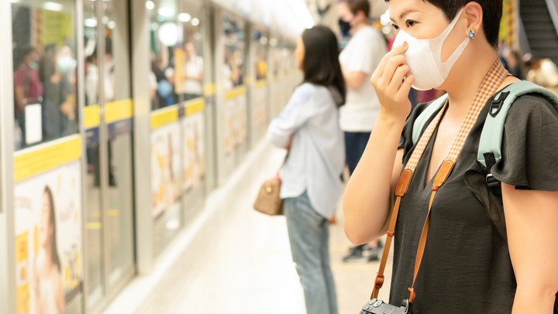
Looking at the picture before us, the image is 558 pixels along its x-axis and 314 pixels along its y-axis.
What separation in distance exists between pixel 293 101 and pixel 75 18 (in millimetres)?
1131

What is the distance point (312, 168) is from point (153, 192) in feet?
6.66

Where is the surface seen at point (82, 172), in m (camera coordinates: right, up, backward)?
(-0.98, -0.08, -3.77)

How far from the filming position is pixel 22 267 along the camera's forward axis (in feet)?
9.87

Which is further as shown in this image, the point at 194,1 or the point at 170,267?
the point at 194,1

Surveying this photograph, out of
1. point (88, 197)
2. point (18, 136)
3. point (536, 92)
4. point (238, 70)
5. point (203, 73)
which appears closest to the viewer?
point (536, 92)

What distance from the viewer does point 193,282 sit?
518cm

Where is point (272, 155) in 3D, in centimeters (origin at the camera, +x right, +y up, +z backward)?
(-11, 3, -1294)

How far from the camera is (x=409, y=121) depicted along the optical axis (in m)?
1.59

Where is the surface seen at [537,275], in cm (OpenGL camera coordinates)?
(41, -19, -121)

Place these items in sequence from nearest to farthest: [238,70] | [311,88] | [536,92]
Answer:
[536,92]
[311,88]
[238,70]

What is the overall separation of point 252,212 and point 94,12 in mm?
3708

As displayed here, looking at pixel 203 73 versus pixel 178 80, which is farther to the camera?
pixel 203 73

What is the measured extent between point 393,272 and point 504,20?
447 inches

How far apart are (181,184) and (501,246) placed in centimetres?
529

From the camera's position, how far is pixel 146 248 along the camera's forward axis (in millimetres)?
5178

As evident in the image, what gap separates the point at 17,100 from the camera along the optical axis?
9.94ft

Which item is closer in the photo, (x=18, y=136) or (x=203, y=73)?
(x=18, y=136)

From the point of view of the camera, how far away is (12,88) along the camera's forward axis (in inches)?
107

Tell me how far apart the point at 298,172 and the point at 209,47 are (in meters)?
5.34

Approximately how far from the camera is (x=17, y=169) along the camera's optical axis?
2.93 m

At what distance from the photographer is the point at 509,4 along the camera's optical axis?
1166cm

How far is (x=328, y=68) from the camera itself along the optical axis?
3.62m
